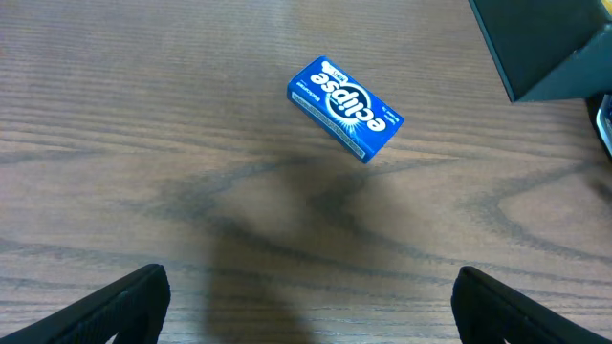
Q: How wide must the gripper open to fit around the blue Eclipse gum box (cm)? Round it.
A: Approximately 4 cm.
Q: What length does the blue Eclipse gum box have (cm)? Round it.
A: Approximately 8 cm.
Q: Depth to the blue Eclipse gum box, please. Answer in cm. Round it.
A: Approximately 21 cm.
